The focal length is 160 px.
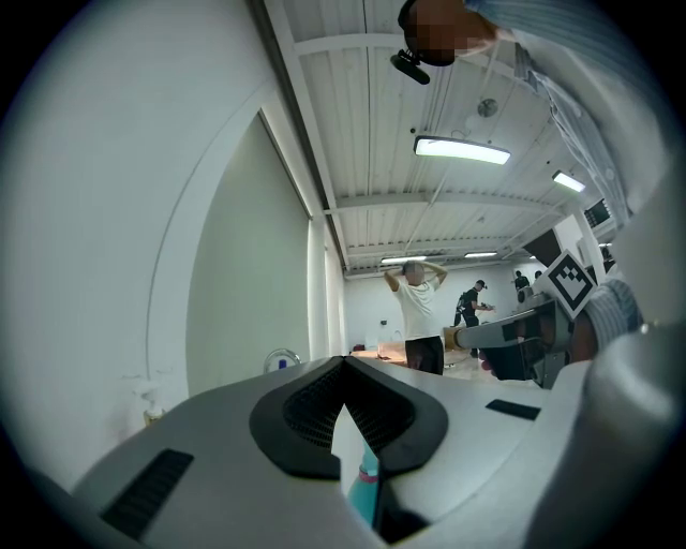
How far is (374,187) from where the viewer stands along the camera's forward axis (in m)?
2.219

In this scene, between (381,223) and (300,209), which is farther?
(381,223)

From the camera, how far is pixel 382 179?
2075mm

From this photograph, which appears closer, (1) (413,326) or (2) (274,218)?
(2) (274,218)

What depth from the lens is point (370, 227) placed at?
324.6 centimetres

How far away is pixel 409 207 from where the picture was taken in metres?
2.637

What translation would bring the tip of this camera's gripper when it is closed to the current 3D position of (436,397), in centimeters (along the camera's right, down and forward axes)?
(3.1, -0.3, -5.8)

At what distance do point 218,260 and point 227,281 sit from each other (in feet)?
0.351

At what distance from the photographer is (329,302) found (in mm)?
2960

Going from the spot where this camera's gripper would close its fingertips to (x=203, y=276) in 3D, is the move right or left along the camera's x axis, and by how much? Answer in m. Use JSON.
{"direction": "left", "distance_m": 0.535}

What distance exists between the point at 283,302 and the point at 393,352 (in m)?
2.345

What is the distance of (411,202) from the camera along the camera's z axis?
2.282 m

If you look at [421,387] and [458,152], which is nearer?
[421,387]

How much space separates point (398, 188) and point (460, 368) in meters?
3.511

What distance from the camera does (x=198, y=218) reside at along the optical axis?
33.8cm

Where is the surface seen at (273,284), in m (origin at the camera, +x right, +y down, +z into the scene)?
(-0.496, 0.067, 1.105)

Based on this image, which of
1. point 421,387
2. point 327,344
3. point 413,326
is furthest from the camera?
point 327,344

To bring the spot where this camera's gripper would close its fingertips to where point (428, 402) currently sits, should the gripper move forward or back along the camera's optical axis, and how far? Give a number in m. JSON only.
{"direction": "back", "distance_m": 0.060}

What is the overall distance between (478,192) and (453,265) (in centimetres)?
258.3

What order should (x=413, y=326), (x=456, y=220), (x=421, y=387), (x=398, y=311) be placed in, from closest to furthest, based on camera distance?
(x=421, y=387)
(x=413, y=326)
(x=456, y=220)
(x=398, y=311)

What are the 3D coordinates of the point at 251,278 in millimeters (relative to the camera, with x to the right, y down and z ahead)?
(-512, 16, 833)

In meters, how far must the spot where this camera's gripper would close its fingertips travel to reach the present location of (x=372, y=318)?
4.445

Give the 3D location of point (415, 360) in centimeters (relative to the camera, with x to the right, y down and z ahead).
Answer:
(71.7, 85.1, 142.0)

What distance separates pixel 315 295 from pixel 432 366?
1.514 m

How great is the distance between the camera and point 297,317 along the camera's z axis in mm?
1515

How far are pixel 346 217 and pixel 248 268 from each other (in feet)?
7.796

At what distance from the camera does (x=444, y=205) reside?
91.61 inches
